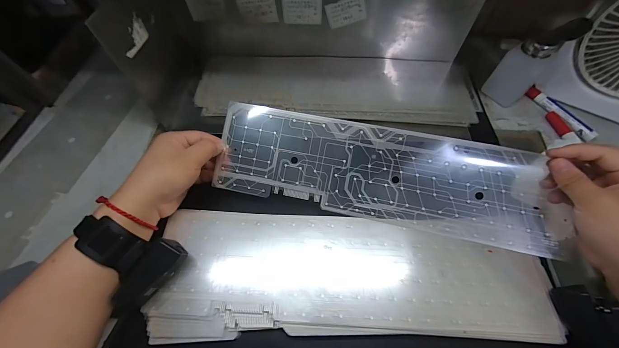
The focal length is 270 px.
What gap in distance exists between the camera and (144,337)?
0.885ft

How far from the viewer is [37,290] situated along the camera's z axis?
9.04 inches

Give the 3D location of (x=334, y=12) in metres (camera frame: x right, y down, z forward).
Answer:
(0.038, -0.250, 0.412)

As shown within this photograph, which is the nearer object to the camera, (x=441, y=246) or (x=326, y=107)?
(x=441, y=246)

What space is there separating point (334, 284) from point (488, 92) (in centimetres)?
41.1

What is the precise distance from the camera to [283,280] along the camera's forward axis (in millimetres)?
284

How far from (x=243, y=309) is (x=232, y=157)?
0.577ft

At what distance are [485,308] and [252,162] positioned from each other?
0.989 ft

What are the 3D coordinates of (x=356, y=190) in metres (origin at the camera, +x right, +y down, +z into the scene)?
(0.057, 0.021, 0.323)

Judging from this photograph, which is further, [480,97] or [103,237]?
[480,97]

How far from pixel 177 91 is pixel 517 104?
1.890 feet

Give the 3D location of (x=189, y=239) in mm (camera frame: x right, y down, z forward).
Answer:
(-140, 76, 309)

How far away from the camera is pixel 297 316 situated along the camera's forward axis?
0.874 ft

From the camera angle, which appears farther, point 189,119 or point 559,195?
point 189,119

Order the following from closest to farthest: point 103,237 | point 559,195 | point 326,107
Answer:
point 103,237 → point 559,195 → point 326,107

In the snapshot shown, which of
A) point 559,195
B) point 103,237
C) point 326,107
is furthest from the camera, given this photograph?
point 326,107

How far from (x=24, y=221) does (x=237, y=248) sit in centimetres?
31.0

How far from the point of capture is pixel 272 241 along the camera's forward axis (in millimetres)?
308

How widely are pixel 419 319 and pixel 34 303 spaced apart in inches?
13.72

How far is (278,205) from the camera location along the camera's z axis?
1.088 ft

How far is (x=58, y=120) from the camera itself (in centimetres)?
44.6

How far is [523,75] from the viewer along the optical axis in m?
0.407

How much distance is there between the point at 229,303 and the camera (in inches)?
10.80
